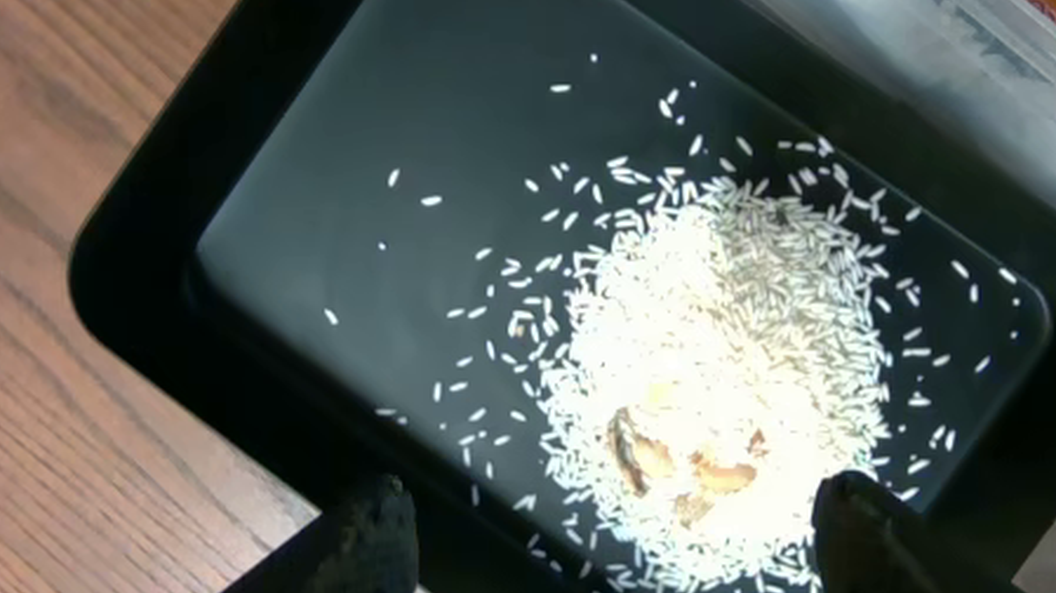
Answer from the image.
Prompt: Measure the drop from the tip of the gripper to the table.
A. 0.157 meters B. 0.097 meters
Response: A.

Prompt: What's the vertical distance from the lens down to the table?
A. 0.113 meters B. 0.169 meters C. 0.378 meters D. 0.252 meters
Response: D.

